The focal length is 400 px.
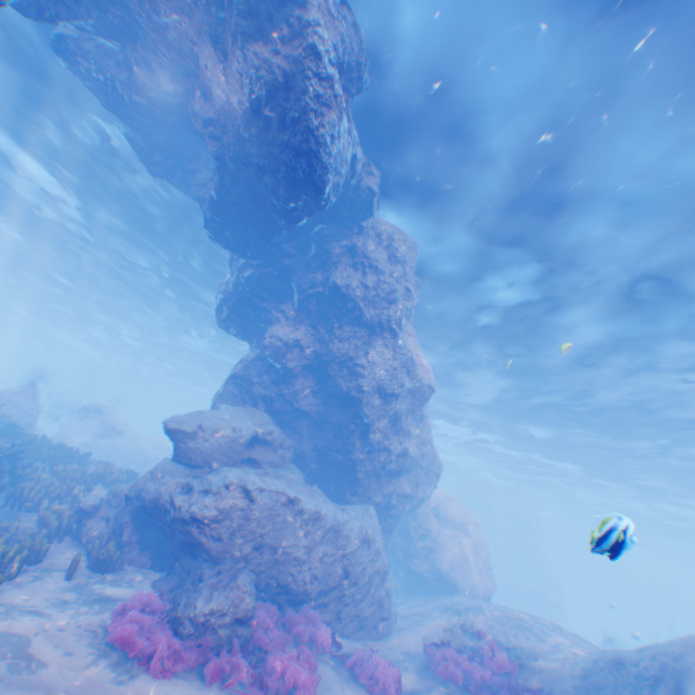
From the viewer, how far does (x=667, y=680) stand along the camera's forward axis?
8388 mm

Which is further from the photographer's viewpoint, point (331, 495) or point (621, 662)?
point (331, 495)

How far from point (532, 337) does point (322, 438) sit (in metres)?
10.5

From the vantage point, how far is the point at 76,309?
3694 centimetres

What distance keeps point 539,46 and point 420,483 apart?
14.6 meters

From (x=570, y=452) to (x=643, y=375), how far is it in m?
14.3

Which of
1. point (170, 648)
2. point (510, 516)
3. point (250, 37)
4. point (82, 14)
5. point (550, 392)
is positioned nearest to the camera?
point (170, 648)

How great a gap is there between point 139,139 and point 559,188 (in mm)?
12379

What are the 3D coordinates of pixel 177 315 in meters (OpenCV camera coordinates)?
(-12.68, -2.25, 29.86)

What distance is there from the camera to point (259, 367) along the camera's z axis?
46.8ft

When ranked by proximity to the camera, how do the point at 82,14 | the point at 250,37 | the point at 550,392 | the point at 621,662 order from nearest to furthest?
the point at 250,37
the point at 82,14
the point at 621,662
the point at 550,392

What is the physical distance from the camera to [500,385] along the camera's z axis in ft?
76.7

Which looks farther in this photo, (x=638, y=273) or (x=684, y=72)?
(x=638, y=273)

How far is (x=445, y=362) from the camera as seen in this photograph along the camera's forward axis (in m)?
22.9

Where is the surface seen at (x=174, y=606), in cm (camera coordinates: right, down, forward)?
(-347, 520, 776)

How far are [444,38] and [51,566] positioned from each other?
14.7 m

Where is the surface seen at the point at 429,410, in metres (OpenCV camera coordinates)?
(6.38, 5.04, 31.54)

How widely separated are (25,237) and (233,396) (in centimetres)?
2133

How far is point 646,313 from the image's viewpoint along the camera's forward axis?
47.2 feet

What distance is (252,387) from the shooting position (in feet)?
46.2

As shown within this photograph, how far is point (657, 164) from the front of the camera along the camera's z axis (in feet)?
32.2

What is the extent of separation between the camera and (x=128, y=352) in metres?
46.9

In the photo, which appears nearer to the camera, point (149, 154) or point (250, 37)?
point (250, 37)
